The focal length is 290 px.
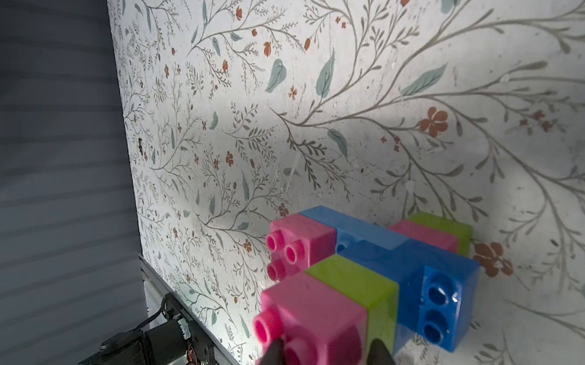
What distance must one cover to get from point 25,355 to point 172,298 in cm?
36.0

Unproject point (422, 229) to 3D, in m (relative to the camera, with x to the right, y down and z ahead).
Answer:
(0.070, 0.023, 0.149)

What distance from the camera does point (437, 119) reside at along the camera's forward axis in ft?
0.514

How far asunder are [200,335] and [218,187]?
26.6cm

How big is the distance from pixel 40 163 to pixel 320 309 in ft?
2.469

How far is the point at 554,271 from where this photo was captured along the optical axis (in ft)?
0.400

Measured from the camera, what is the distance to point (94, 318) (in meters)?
0.755

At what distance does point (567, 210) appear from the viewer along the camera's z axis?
0.380ft

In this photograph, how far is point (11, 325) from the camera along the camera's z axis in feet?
2.204

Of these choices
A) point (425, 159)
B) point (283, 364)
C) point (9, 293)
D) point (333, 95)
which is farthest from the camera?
point (9, 293)

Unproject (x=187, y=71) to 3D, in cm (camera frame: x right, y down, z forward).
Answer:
(-13.2, -13.4, 40.4)

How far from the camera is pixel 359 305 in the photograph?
9.3 centimetres

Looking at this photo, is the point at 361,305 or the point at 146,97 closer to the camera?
the point at 361,305

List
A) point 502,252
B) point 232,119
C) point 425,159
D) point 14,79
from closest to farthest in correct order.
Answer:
1. point 502,252
2. point 425,159
3. point 232,119
4. point 14,79

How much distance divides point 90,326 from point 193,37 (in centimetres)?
70.4

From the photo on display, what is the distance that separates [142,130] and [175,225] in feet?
0.611

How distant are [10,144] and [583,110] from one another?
821mm

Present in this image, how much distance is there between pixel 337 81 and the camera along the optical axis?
8.25 inches

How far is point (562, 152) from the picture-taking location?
11.4 cm

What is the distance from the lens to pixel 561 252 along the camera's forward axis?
119 mm

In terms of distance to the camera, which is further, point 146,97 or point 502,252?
point 146,97

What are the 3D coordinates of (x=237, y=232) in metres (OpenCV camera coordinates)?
(-0.062, 0.056, 0.362)

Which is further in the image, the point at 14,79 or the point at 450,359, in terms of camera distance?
the point at 14,79
